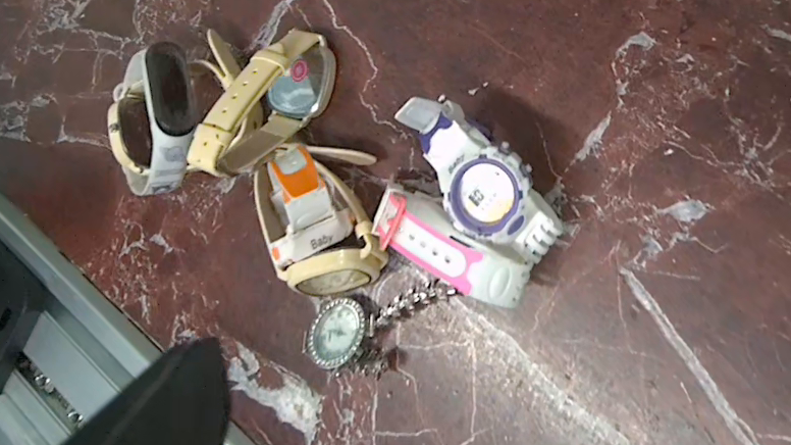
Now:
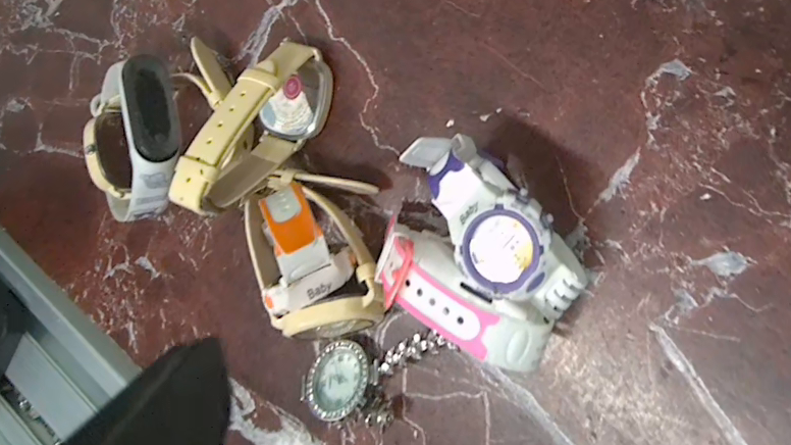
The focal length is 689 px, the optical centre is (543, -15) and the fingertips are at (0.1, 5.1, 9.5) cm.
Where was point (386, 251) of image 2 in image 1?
[382, 206]
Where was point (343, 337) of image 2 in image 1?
[342, 294]
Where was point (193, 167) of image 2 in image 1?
[209, 132]
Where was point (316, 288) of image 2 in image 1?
[318, 239]
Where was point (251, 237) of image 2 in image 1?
[259, 201]
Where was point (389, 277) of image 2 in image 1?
[385, 226]
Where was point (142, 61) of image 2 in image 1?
[163, 47]
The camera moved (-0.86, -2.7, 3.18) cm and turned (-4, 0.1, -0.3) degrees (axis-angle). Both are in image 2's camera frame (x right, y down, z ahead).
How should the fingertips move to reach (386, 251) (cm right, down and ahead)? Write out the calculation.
Same point in image 1: (382, 206)
Lens distortion: small
Corrected for the turn = (382, 206) rotated by (4, -0.1, 0.3) degrees = (383, 153)
Shift in y = 153 - 251 = -98 px
Pixels from centre = 153 - (-15) = 168 px
Depth = (focal length * move down - pixels from centre * move ahead) / shift = (689 * (-2.7) - 168 * 3.18) / (-98) = (-1860.3 - 534.24) / (-98) = -2394.54 / (-98) = 24.4 cm
Right of the camera ~ -5.6 cm
Down from the camera ~ 8.8 cm
Offset = (right, down, depth) - fingertips = (-5.6, 8.8, 24.4) - (0.1, 5.1, 9.5) = (-5.7, 3.7, 14.9) cm
Between the fingers? no
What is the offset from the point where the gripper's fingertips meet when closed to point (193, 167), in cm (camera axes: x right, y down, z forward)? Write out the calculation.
Same point in image 1: (209, 132)
Lens distortion: small
Corrected for the turn = (209, 132) rotated by (4, -0.1, 0.3) degrees = (211, 81)
Shift in y = 81 - 167 = -86 px
Pixels from centre = 81 - (-15) = 96 px
Depth = (focal length * move down - pixels from centre * move ahead) / shift = (689 * (-2.7) - 96 * 3.18) / (-86) = (-1860.3 - 305.28) / (-86) = -2165.58 / (-86) = 25.2 cm
Right of the camera ~ -12.9 cm
Down from the camera ~ 6.2 cm
Offset = (right, down, depth) - fingertips = (-12.9, 6.2, 25.2) - (0.1, 5.1, 9.5) = (-13.0, 1.1, 15.7) cm
Between the fingers? no
